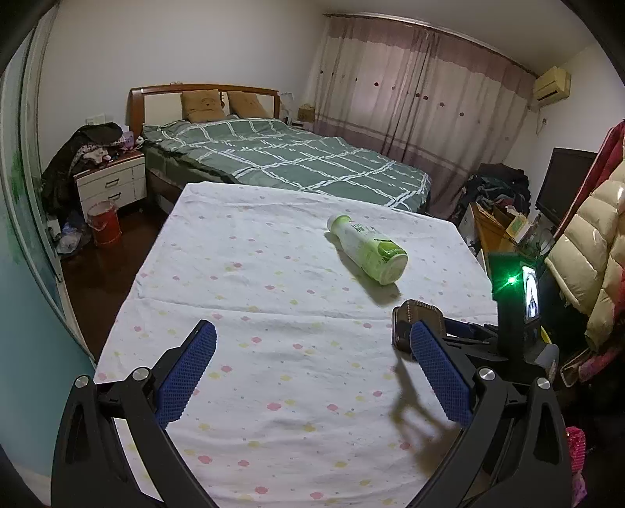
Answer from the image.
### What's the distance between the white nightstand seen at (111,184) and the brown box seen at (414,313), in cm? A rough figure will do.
About 192 centimeters.

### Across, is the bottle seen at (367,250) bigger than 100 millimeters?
No.

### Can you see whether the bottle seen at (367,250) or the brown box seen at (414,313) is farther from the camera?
The bottle.

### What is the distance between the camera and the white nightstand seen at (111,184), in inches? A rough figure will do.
About 48 inches.

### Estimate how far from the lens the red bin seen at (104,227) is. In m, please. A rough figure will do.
About 1.15 meters.

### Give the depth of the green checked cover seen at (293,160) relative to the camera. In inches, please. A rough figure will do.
About 56 inches.

